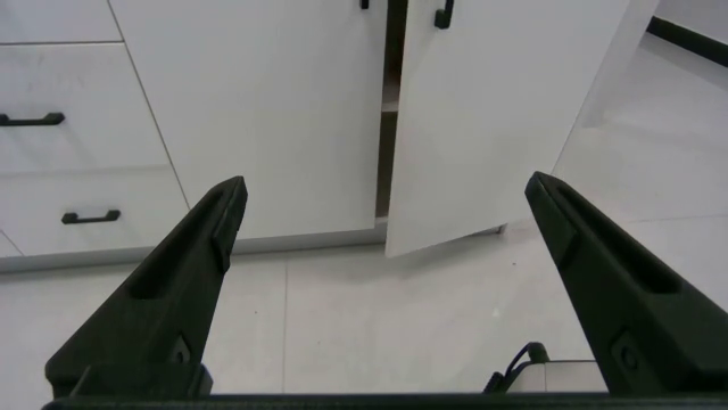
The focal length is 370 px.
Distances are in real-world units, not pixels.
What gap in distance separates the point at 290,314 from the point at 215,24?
0.575 m

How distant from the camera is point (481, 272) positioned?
91.2 cm

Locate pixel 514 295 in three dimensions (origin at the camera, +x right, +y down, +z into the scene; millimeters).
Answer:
(355, 199, 872)

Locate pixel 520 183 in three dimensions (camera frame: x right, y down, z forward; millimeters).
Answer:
(335, -56, 793)

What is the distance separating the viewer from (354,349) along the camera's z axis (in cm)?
77.2

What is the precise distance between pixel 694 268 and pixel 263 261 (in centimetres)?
113.9

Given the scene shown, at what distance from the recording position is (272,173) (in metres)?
0.721

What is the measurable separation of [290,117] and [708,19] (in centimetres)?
246.6

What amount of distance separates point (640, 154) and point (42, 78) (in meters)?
1.675

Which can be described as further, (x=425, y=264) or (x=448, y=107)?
(x=425, y=264)

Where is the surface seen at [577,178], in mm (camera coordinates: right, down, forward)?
(704, -106, 1219)

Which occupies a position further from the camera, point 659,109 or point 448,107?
point 659,109

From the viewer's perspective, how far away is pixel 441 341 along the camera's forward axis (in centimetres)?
78.9

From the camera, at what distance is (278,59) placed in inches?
22.99

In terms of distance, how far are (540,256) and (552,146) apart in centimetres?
32.8

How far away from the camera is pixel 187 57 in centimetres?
56.9

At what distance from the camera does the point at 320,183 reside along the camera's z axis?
76.0 centimetres

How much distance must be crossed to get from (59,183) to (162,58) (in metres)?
0.345

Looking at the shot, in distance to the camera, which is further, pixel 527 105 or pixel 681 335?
pixel 527 105

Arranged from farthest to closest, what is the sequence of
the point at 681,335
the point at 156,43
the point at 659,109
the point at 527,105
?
the point at 659,109
the point at 527,105
the point at 156,43
the point at 681,335

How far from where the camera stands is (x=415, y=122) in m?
0.657

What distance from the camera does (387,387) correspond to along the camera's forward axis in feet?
2.340

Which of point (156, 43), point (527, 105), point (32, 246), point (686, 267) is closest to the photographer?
point (156, 43)
